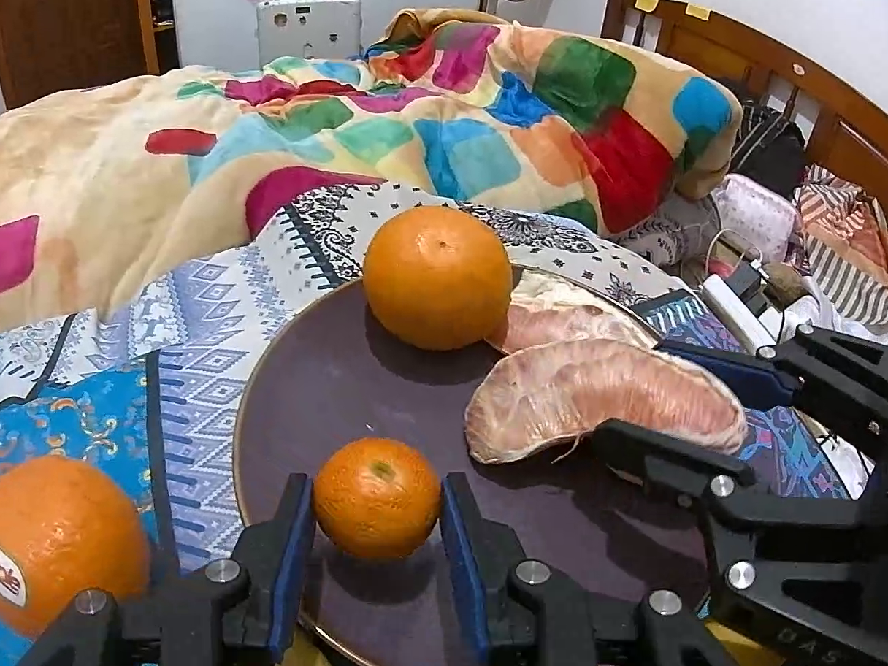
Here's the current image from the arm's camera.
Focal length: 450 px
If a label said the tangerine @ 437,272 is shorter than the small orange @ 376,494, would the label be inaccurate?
yes
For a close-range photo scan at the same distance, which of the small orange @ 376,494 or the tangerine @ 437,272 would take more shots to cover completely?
the tangerine
